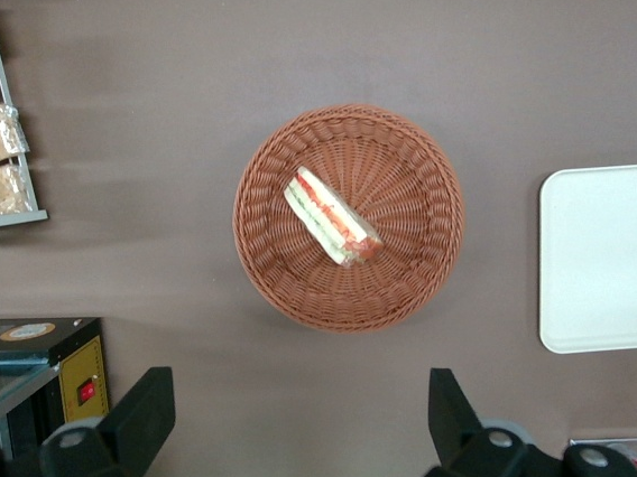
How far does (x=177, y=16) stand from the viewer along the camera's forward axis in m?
0.574

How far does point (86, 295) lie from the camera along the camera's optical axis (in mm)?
643

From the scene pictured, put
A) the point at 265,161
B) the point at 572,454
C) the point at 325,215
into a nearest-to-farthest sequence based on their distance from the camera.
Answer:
1. the point at 572,454
2. the point at 325,215
3. the point at 265,161

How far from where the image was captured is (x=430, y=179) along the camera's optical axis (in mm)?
561

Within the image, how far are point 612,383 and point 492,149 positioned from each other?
0.396 metres

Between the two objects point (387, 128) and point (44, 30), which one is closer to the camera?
point (387, 128)

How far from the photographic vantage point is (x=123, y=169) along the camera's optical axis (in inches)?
24.02

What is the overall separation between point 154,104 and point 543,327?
2.069ft

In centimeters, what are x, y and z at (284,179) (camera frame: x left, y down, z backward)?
(4.6, -8.0, -59.1)

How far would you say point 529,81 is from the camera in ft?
1.854

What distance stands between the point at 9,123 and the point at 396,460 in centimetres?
71.7

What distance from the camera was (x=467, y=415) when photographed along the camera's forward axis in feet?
0.377

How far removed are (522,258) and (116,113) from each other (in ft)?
1.958

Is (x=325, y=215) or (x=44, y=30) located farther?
(x=44, y=30)

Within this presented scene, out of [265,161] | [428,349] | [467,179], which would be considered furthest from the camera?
[428,349]

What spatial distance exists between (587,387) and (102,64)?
828 millimetres

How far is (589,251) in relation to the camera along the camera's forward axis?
0.596 meters

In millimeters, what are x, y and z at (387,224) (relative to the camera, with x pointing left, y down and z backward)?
(-95, -19, -594)

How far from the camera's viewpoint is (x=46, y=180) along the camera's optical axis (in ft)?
2.026

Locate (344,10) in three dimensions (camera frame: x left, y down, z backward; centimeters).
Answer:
(-3.5, -29.8, -56.3)

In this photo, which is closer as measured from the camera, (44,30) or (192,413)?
(44,30)

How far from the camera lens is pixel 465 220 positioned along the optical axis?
60.0 centimetres

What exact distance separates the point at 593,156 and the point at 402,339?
370 millimetres
